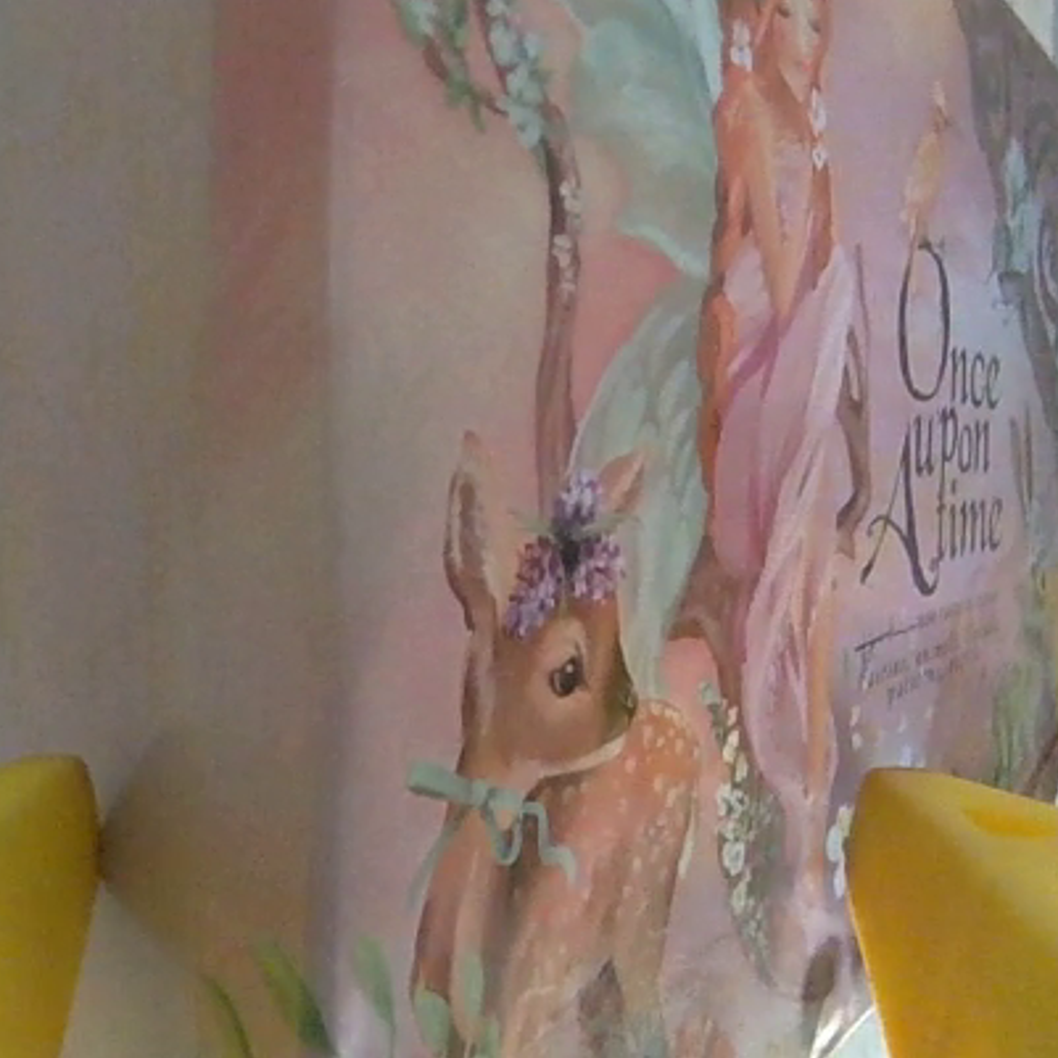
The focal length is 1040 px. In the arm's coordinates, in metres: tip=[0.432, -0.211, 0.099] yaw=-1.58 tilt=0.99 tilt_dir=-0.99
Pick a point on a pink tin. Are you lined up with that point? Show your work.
Pink tin: at (647, 323)
Spot straight below the gripper: (476, 817)
Error right in the image: about 0.019 m
Error up in the image: about 0.046 m
Image right, in the arm's axes = (cos(yaw), sin(yaw)) = (cos(-1.58), sin(-1.58)) = (-0.009, -1.000)
Image up, in the arm's axes = (-sin(yaw), cos(yaw)) = (1.000, -0.009)
Move = error right * image right + error up * image up = 0.019 * (-0.009, -1.000) + 0.046 * (1.000, -0.009) = (0.046, -0.019) m
Goal = tip + move = (0.432, -0.211) + (0.046, -0.019) = (0.478, -0.230) m
Length of the move = sqrt(0.046^2 + (-0.019)^2) = 0.050 m
Lined up (within 0.02 m)? 0.050 >= 0.02, so no
